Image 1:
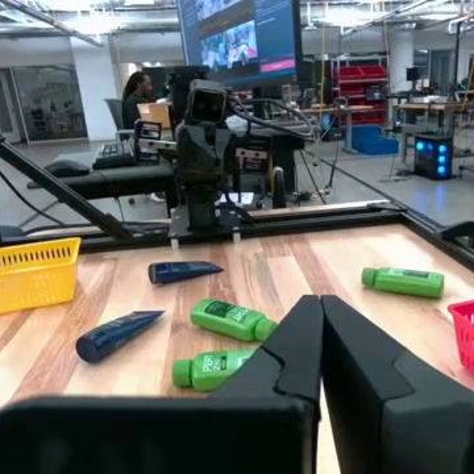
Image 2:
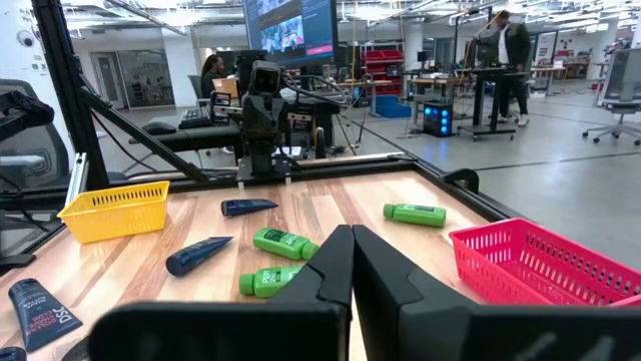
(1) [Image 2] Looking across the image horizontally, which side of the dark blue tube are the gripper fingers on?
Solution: right
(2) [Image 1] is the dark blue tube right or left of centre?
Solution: left
